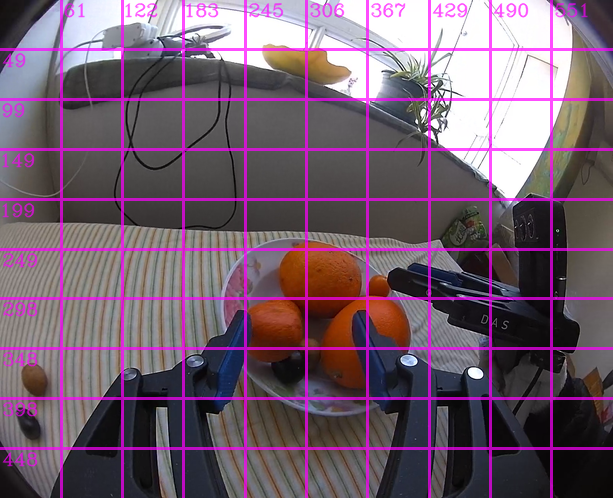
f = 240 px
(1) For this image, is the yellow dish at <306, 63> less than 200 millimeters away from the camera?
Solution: No
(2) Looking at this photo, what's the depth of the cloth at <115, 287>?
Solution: 162 millimeters
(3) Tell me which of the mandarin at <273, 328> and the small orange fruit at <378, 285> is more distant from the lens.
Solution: The small orange fruit
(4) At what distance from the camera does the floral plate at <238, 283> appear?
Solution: 186 millimeters
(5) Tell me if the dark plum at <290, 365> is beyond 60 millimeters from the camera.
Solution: Yes
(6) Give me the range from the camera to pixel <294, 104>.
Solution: 346 millimeters
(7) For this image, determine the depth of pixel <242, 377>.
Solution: 157 millimeters
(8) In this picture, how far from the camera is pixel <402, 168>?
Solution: 510 millimeters
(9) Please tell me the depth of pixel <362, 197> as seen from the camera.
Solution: 541 millimeters
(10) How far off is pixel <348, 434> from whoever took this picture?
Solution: 142 millimeters
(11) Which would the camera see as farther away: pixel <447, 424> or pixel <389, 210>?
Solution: Pixel <389, 210>
